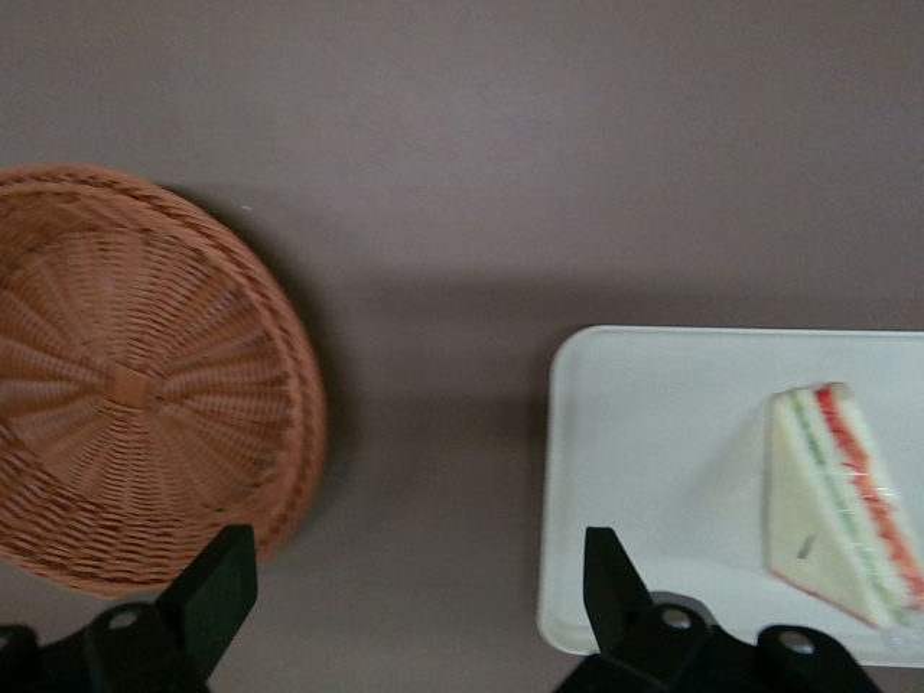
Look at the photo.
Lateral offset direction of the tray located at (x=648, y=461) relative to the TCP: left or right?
right
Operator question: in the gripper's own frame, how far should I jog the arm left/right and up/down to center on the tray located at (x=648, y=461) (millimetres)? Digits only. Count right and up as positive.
146, -65
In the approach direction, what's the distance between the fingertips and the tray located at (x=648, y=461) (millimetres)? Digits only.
233
